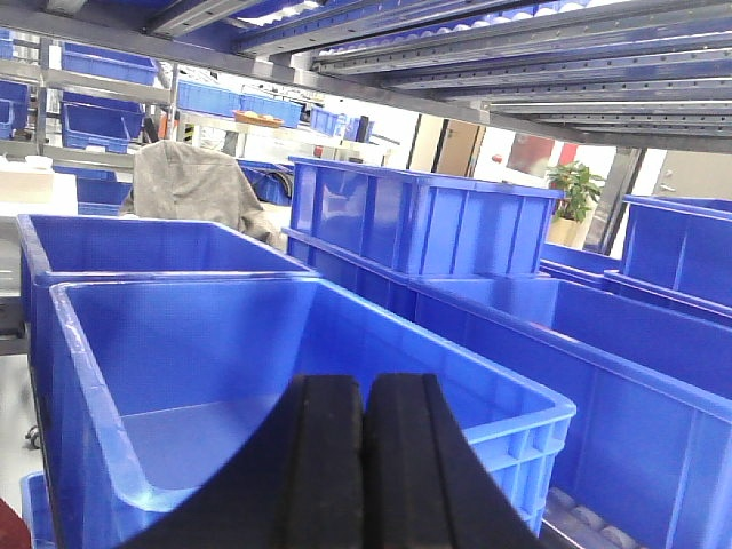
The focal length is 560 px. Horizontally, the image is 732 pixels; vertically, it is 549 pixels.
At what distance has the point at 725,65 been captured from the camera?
2.305 feet

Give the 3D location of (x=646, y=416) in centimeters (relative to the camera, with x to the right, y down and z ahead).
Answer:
(27.2, 15.7, 52.9)

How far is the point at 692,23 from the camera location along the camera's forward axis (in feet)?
1.757

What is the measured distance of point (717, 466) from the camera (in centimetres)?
48.2

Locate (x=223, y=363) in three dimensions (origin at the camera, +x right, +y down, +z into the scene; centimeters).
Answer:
(-15.9, 13.7, 67.7)

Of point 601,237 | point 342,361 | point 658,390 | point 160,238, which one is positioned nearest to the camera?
point 658,390

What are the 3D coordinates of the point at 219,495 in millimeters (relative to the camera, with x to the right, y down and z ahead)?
(-19, 34, 77)

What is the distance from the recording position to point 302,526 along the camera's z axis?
7.2cm

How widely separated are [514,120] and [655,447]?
3.287 feet

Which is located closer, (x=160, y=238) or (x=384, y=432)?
(x=384, y=432)

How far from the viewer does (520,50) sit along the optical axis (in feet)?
2.434

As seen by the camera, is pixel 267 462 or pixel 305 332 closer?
pixel 267 462

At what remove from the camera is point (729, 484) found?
1.575ft

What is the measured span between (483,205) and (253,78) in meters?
0.492

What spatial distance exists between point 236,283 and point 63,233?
458 millimetres

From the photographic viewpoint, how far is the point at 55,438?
21.09 inches

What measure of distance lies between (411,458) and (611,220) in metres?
1.539

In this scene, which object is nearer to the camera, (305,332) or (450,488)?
(450,488)

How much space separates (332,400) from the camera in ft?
0.335

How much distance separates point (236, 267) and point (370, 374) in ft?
1.435

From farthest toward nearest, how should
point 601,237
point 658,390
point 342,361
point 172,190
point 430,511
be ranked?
point 172,190
point 601,237
point 342,361
point 658,390
point 430,511

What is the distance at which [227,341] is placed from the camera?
2.208ft

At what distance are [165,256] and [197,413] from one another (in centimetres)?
46.5
